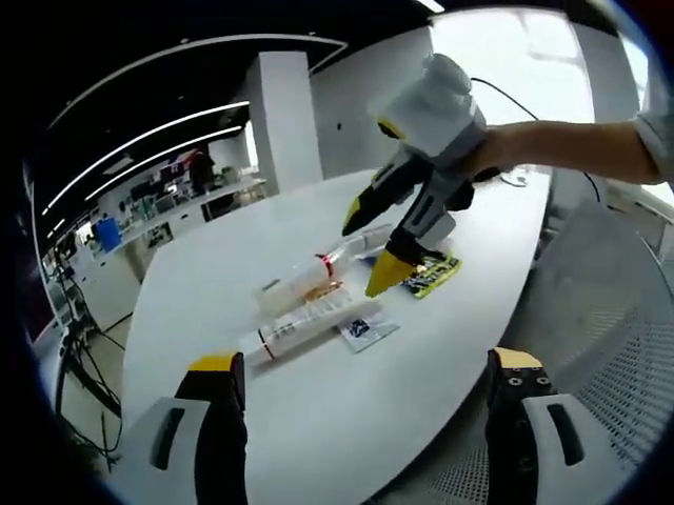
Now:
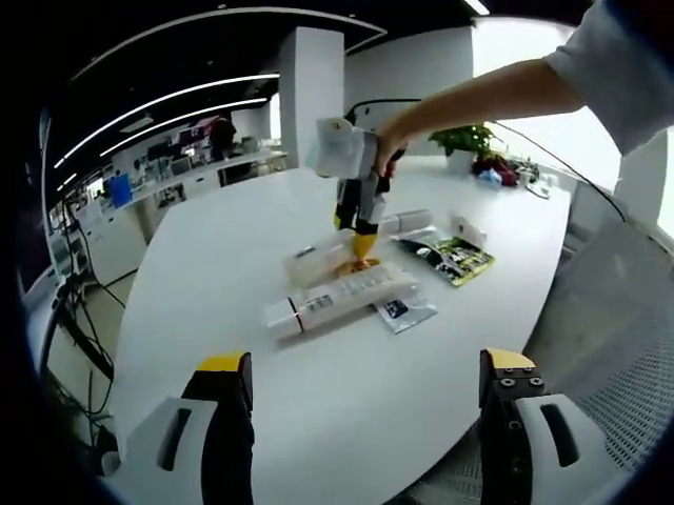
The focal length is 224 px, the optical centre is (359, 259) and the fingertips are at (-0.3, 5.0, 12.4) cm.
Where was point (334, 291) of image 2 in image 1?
[297, 319]
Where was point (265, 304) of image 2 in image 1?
[240, 336]
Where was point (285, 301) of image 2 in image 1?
[255, 332]
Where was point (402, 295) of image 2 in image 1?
[364, 314]
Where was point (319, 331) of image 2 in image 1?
[288, 357]
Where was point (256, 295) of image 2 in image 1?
[233, 327]
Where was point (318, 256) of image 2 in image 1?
[284, 286]
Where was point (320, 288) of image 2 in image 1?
[286, 317]
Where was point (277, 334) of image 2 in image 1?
[252, 361]
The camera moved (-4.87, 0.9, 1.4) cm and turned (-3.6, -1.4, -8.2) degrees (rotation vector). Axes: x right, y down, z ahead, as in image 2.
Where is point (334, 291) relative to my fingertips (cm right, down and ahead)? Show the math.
Same point in image 1: (297, 319)
Lens distortion: too large to triangulate
Depth by eye ≈ 24.5 cm
Right of the camera = (x - centre x) · depth / focal length = (334 - 359) · 24.5 / 224 = -2.7 cm
Down from the camera = (y - centre y) · depth / focal length = (291 - 259) · 24.5 / 224 = 3.5 cm
Offset = (right, down, depth) - fingertips = (-2.7, 3.5, 24.5) - (-0.3, 5.0, 12.4) = (-2.4, -1.5, 12.1) cm
Would the fingertips close on that exact spot? no
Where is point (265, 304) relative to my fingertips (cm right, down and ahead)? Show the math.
Same point in image 1: (240, 336)
Lens distortion: too large to triangulate
Depth by eye ≈ 26.5 cm
Right of the camera ≈ -12.0 cm
Down from the camera ≈ 5.8 cm
Offset = (right, down, depth) - fingertips = (-12.0, 5.8, 26.5) - (-0.3, 5.0, 12.4) = (-11.7, 0.8, 14.1) cm
Would the fingertips close on that exact spot? no
